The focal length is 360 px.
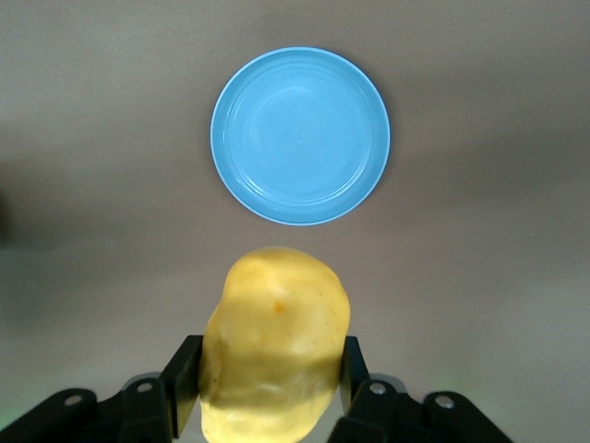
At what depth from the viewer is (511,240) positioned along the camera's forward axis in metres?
0.46

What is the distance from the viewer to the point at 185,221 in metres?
0.47

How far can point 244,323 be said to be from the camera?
5.19 inches

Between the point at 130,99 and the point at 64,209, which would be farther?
the point at 64,209

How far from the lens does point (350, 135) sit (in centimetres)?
40.4

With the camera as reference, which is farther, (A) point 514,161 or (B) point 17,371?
(B) point 17,371

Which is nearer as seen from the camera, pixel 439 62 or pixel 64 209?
pixel 439 62

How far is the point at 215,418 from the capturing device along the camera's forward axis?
130 millimetres

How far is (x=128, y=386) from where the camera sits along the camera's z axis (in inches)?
4.48

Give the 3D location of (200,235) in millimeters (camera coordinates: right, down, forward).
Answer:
(-130, 17, 480)

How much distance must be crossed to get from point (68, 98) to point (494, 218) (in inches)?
20.96

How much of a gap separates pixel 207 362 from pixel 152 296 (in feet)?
1.44

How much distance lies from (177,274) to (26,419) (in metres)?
0.42

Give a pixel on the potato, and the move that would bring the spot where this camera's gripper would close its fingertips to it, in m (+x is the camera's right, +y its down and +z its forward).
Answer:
[277, 323], offset (0.004, -0.023, -0.034)

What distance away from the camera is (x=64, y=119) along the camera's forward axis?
0.42 metres

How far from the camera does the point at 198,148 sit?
0.43m

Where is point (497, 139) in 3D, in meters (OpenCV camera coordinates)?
(0.227, -0.094, 0.403)

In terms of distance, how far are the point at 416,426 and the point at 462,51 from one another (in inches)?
14.96
